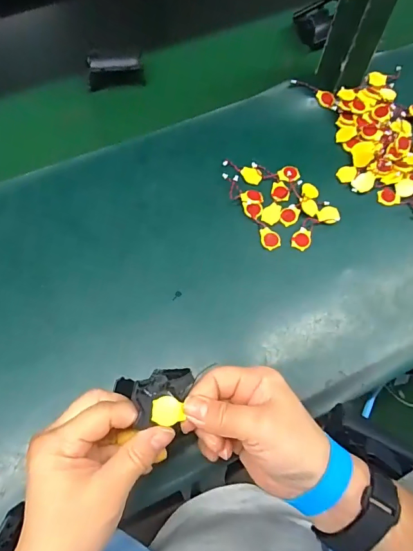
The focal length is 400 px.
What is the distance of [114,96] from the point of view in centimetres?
53.5

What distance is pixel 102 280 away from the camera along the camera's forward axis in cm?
41.7

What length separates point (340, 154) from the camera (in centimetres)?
47.1

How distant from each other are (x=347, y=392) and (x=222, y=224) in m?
0.21

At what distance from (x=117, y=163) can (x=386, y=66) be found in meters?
0.38

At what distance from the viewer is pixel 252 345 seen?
402 millimetres

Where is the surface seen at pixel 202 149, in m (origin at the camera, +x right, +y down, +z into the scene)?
(-0.004, -0.143, 0.457)

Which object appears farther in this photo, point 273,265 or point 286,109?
point 286,109

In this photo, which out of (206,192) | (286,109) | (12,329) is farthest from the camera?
(286,109)

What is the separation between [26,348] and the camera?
395mm

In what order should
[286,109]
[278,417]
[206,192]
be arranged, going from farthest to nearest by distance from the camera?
1. [286,109]
2. [206,192]
3. [278,417]

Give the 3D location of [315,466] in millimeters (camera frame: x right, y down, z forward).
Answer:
(72, 127, 266)

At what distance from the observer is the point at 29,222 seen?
423mm

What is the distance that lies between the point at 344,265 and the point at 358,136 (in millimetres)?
160

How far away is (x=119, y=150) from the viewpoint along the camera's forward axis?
1.481 ft

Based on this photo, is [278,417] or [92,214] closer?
[278,417]

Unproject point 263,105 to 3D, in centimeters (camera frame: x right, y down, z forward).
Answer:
(6.9, -20.6, 48.7)

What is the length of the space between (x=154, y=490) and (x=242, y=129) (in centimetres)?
38.9

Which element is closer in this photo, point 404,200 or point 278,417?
point 278,417

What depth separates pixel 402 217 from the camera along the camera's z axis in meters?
0.45

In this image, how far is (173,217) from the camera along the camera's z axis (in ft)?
1.44

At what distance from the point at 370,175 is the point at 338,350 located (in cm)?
20.3

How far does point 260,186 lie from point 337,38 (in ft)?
0.62
